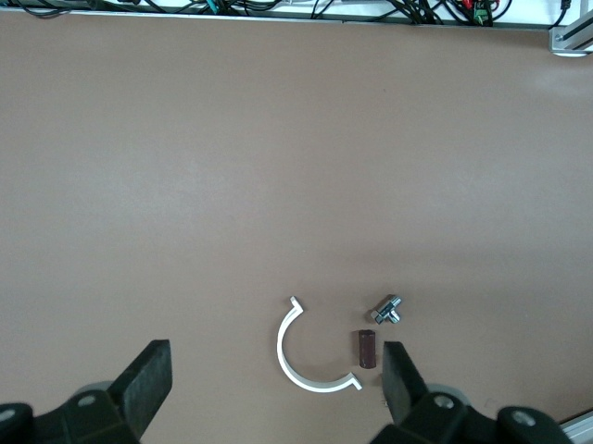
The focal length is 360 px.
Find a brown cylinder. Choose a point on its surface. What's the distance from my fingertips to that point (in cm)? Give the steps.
Where the fingertips would meet: pixel (276, 361), depth ≈ 16.4 cm
Brown cylinder: pixel (367, 358), depth ≈ 62.2 cm
Ahead = object depth − fingertip depth = 62.2 − 16.4 = 45.8 cm
Right of the fingertips ≈ 12.8 cm
Down from the fingertips ≈ 16.8 cm
Distance = √(ahead² + right² + down²) = √(45.8² + 12.8² + 16.8²) = 50.4 cm
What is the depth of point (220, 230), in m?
0.632
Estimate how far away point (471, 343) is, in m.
0.654
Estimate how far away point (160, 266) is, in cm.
63.0
